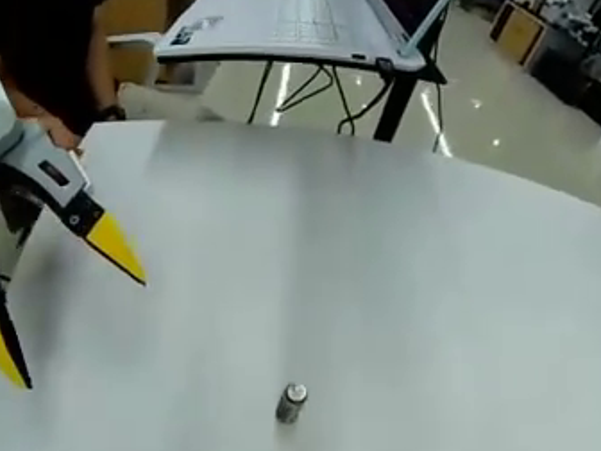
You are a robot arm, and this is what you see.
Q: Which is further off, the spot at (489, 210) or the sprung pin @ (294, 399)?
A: It's the spot at (489, 210).
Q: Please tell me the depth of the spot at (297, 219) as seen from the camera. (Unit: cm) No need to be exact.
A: I'd estimate 38 cm.
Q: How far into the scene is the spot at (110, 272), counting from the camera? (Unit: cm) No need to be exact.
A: I'd estimate 30 cm.
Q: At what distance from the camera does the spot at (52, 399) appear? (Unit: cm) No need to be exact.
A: Roughly 22 cm.
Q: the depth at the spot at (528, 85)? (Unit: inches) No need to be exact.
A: About 136 in.
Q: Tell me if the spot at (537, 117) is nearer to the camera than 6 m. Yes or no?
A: Yes
